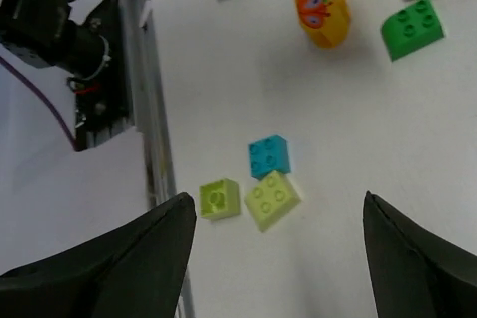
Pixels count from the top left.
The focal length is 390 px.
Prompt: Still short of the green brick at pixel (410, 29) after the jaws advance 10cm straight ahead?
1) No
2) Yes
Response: 2

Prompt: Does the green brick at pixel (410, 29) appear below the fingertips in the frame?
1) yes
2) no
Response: 2

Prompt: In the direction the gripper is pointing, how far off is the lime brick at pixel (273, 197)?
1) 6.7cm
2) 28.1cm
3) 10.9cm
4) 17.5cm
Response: 3

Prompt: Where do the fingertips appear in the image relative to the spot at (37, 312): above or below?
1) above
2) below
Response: 1

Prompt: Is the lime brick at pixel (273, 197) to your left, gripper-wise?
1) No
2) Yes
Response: 2

